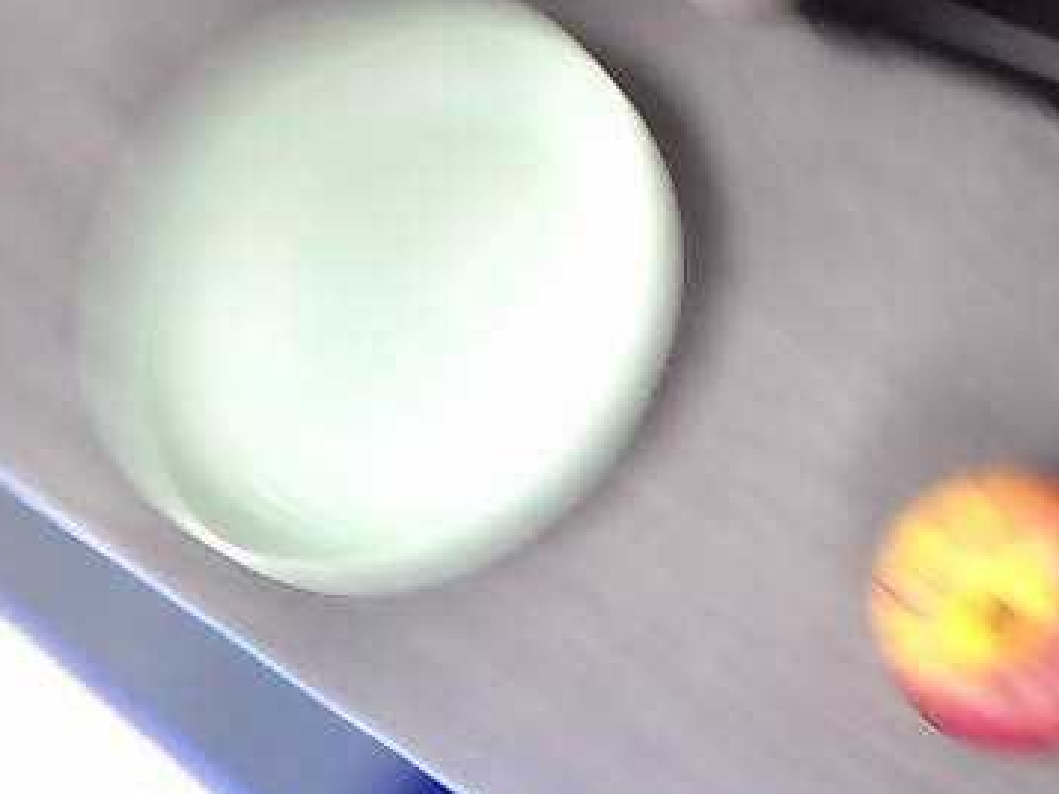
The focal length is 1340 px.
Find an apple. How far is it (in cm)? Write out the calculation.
Position in the image: (1021, 599)
Edge pixels: (1018, 471), (1018, 747)
Apparent size = 747 - 471 = 276 px
Real size ≈ 6.8 cm
Depth = focal length · real size / apparent size = 1340 · 6.8 / 276 = 33.0 cm
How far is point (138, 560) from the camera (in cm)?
46.9
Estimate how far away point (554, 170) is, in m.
0.441
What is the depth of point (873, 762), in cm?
38.5
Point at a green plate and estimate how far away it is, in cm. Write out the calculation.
Position in the image: (379, 307)
Edge pixels: (189, 527), (585, 52)
Apparent size = √((585 - 189)² + (527 - 52)²) = 618 px
Real size ≈ 20.1 cm
Depth = focal length · real size / apparent size = 1340 · 20.1 / 618 = 43.6 cm
